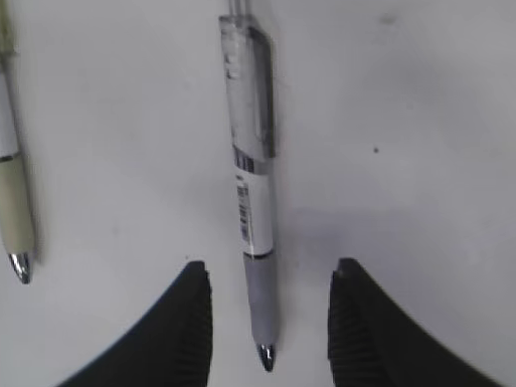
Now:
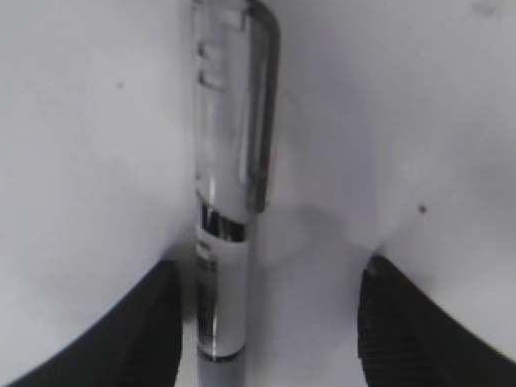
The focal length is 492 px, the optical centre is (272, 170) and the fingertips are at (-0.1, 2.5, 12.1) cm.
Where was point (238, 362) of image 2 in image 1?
[269, 262]
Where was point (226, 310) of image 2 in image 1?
[256, 221]
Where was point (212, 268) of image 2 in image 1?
[246, 193]
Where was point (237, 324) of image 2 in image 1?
[265, 233]
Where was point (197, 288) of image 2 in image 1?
[239, 210]
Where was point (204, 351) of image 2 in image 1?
[246, 252]
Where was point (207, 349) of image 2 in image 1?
[248, 250]
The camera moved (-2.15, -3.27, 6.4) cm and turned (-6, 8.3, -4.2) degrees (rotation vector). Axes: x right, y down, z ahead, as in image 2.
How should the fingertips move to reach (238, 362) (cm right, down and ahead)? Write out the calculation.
In image 1: (269, 262)
Lens distortion: small
Without the rotation = (269, 262) rotated by (6, -8.3, 4.2) degrees = (193, 207)
Disparity in y = 207 - 362 = -155 px
Pixels from centre = 207 - 170 = 37 px
Depth = (focal length * move down - pixels from centre * move ahead) / disparity = (492 * (-3.27) - 37 * 6.4) / (-155) = (-1608.84 - 236.8) / (-155) = -1845.64 / (-155) = 11.9 cm
Right of the camera = (x - centre x) * depth / focal length = (238 - 272) * 11.9 / 492 = -0.8 cm
Down from the camera = (y - centre y) * depth / focal length = (362 - 170) * 11.9 / 492 = 4.6 cm
Offset = (right, down, depth) - fingertips = (-0.8, 4.6, 11.9) - (-0.1, 2.5, 12.1) = (-0.7, 2.1, -0.2) cm
Between the fingers? maybe
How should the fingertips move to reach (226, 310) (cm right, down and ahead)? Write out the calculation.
In image 1: (256, 221)
Lens distortion: small
Without the rotation = (256, 221) rotated by (6, -8.3, 4.2) degrees = (182, 166)
Disparity in y = 166 - 310 = -144 px
Pixels from centre = 166 - 170 = -4 px
Depth = (focal length * move down - pixels from centre * move ahead) / disparity = (492 * (-3.27) - (-4) * 6.4) / (-144) = (-1608.84 - (-25.6)) / (-144) = -1583.24 / (-144) = 11.0 cm
Right of the camera = (x - centre x) * depth / focal length = (226 - 272) * 11.0 / 492 = -1.0 cm
Down from the camera = (y - centre y) * depth / focal length = (310 - 170) * 11.0 / 492 = 3.1 cm
Offset = (right, down, depth) - fingertips = (-1.0, 3.1, 11.0) - (-0.1, 2.5, 12.1) = (-0.9, 0.6, -1.1) cm
Between the fingers? yes
